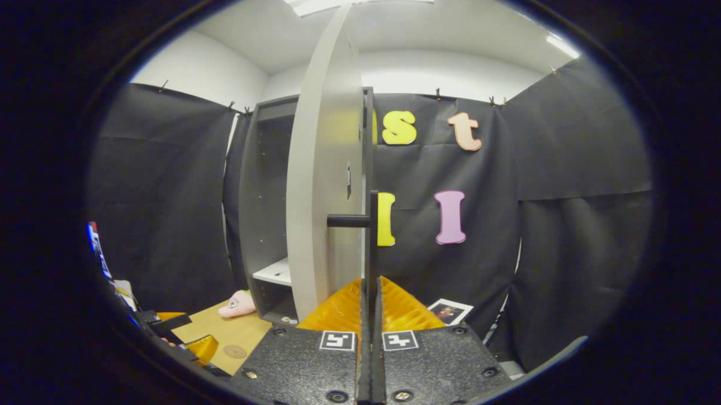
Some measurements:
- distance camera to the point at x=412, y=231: 958 mm
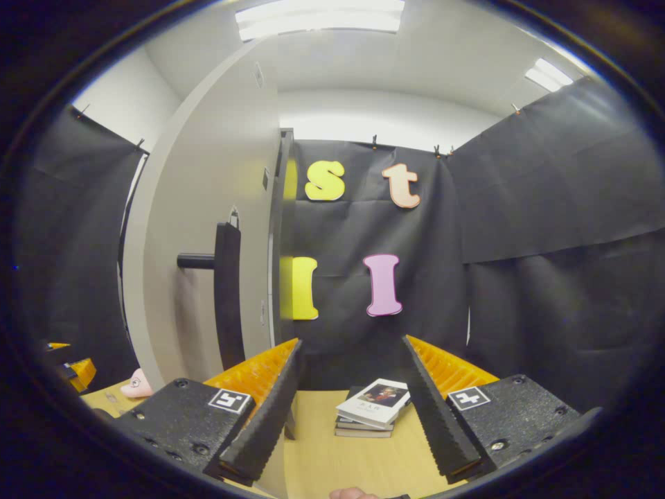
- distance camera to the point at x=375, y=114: 1227 mm
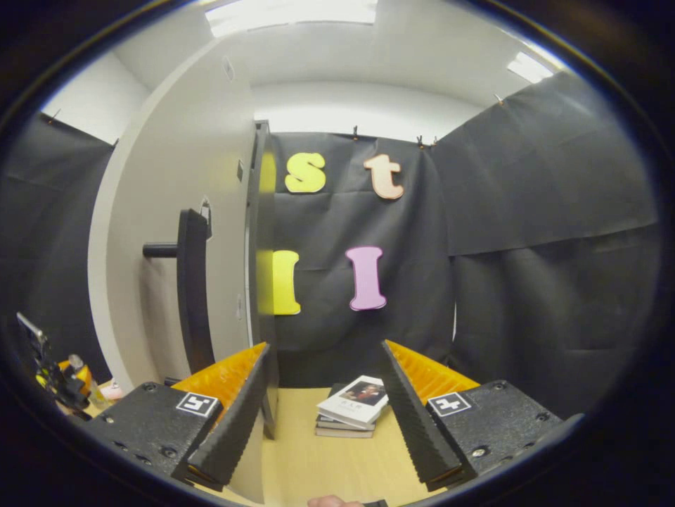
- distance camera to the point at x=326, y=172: 1068 mm
